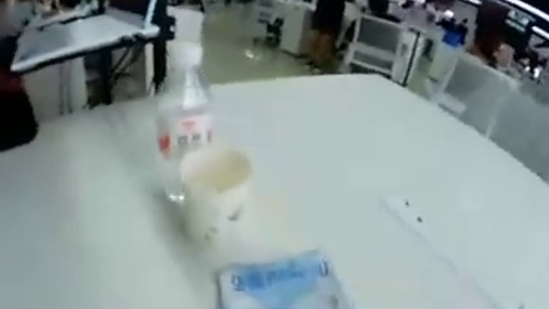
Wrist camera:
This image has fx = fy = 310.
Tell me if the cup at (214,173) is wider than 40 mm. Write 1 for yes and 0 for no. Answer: 1
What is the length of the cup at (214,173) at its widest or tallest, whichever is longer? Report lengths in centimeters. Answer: Around 9.3 cm, longest side.
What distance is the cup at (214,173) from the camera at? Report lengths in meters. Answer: I'd say 0.284 m.
